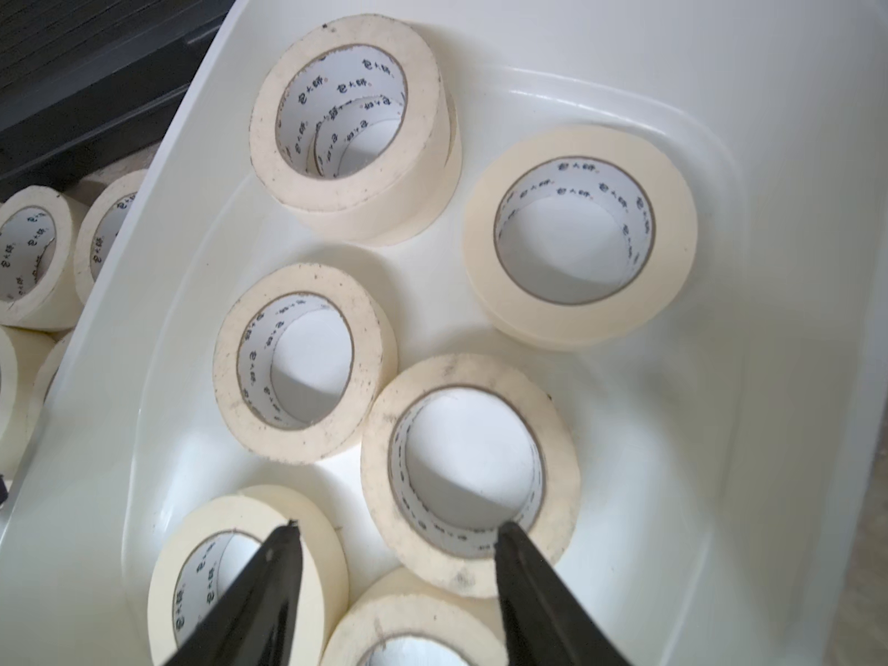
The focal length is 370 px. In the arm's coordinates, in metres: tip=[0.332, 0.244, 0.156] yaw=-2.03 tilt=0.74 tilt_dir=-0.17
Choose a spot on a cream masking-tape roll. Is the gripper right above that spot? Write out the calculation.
Cream masking-tape roll: at (23, 262)
Going straight down, the gripper lands at: (452, 478)
Gap right in the picture ~ -0.395 m
Gap up in the picture ~ 0.167 m
Picture right, in the arm's axes = (cos(yaw), sin(yaw)) = (cos(-2.03), sin(-2.03)) = (-0.443, -0.896)
Picture up, in the arm's axes = (-sin(yaw), cos(yaw)) = (0.896, -0.443)
Move = gap right * picture right + gap up * picture up = -0.395 * (-0.443, -0.896) + 0.167 * (0.896, -0.443) = (0.325, 0.280) m
Goal = tip + move = (0.332, 0.244) + (0.325, 0.280) = (0.657, 0.524) m
Distance to move = sqrt(0.325**2 + 0.280**2) = 0.429 m
Lined up (within 0.02 m)? 0.429 >= 0.02, so no
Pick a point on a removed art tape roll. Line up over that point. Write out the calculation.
Removed art tape roll: at (581, 162)
Going straight down, the gripper lands at: (452, 478)
Gap right in the picture ~ 0.081 m
Gap up in the picture ~ 0.163 m
Picture right, in the arm's axes = (cos(yaw), sin(yaw)) = (cos(-2.03), sin(-2.03)) = (-0.443, -0.896)
Picture up, in the arm's axes = (-sin(yaw), cos(yaw)) = (0.896, -0.443)
Move = gap right * picture right + gap up * picture up = 0.081 * (-0.443, -0.896) + 0.163 * (0.896, -0.443) = (0.110, -0.145) m
Goal = tip + move = (0.332, 0.244) + (0.110, -0.145) = (0.442, 0.099) m
Distance to move = sqrt(0.110**2 + (-0.145)**2) = 0.182 m
Lined up to begin with (within 0.02 m)? 0.182 >= 0.02, so no
